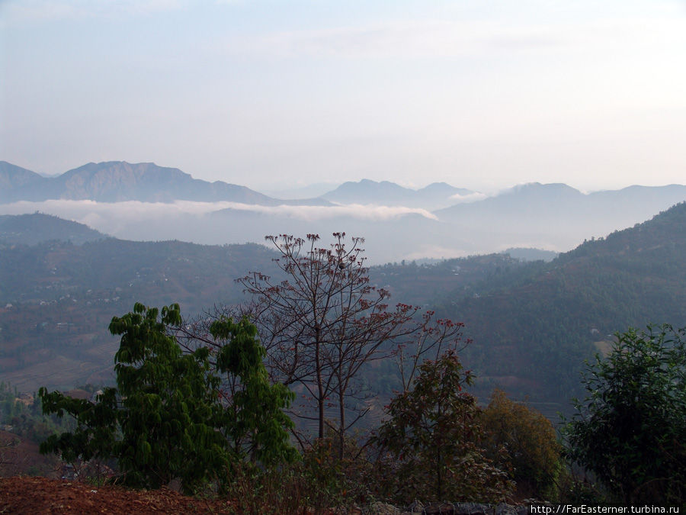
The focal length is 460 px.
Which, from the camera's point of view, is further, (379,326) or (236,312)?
(236,312)

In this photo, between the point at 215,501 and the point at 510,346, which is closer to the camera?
the point at 215,501

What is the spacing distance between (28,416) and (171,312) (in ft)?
150

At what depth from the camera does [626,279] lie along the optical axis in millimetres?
62031

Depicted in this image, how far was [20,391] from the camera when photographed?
72.4 meters

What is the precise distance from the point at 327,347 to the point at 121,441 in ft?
15.5

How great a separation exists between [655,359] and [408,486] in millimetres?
2947

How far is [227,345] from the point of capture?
5.71 m

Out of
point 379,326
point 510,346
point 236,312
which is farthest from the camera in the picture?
point 510,346

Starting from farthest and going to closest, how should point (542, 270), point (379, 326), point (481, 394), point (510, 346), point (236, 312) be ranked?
1. point (542, 270)
2. point (510, 346)
3. point (481, 394)
4. point (236, 312)
5. point (379, 326)

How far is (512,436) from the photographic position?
14.7 m

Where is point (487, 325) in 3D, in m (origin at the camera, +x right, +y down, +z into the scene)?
(19.60, 9.20, 63.03)

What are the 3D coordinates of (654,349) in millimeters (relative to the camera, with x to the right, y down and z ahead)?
(3367, 997, 5023)

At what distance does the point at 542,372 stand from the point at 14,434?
5064 centimetres

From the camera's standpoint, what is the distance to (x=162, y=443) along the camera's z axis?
16.3 feet

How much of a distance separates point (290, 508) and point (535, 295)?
67.1 metres

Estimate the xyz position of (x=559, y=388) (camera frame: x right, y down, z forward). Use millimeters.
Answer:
(23762, 14366, 50906)

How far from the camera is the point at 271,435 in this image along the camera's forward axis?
17.1 feet

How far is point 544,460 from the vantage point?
13.6m

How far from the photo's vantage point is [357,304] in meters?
8.44

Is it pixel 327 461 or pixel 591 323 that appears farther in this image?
pixel 591 323

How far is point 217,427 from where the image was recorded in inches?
216

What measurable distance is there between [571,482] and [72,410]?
6.24 meters
